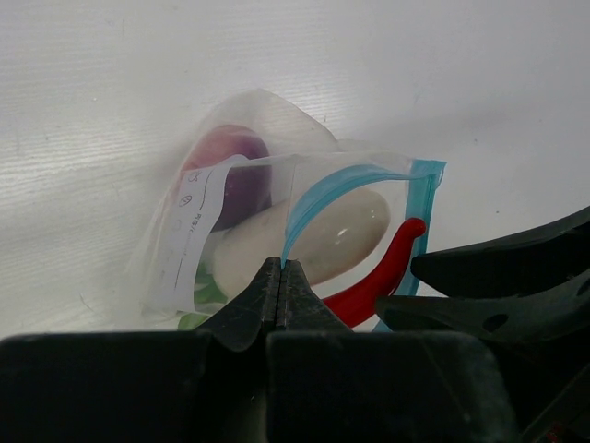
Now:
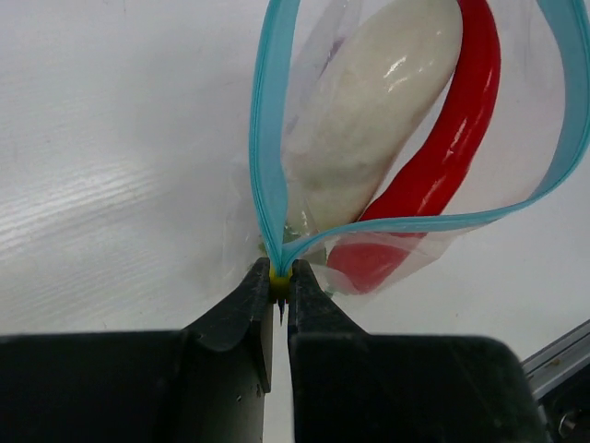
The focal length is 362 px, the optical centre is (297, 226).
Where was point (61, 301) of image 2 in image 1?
[46, 274]
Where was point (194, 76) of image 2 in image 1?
[178, 92]
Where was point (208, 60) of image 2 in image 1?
[193, 80]
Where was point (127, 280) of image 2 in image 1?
[104, 262]
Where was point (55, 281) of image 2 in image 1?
[43, 258]
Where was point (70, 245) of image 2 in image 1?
[58, 229]
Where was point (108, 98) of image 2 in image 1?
[101, 106]
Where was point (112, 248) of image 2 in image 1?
[93, 235]
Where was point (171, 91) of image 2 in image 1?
[157, 105]
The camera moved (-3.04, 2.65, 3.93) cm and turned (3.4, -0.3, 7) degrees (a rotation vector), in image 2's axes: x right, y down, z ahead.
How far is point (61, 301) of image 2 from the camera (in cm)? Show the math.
In image 1: (46, 274)
Lens distortion: small
Corrected for the turn = (46, 274) rotated by (-3.4, 0.3, -7) degrees = (55, 326)
Disparity in y = 326 − 301 = 25 px
Pixels from centre = 326 − 226 = 100 px
Depth = (focal length × move down − pixels from centre × move ahead) ÷ disparity = (362 × 2.65 − 100 × 3.93) ÷ 25 = (959.3 − 393) ÷ 25 = 566.3 ÷ 25 = 22.7 cm
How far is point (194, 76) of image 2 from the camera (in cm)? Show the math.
In image 1: (178, 92)
Lens distortion: small
Corrected for the turn = (178, 92) rotated by (-3.4, 0.3, -7) degrees = (168, 131)
Disparity in y = 131 − 76 = 55 px
Pixels from centre = 131 − 226 = -95 px
Depth = (focal length × move down − pixels from centre × move ahead) ÷ disparity = (362 × 2.65 − (-95) × 3.93) ÷ 55 = (959.3 − (-373.35)) ÷ 55 = 1332.65 ÷ 55 = 24.2 cm
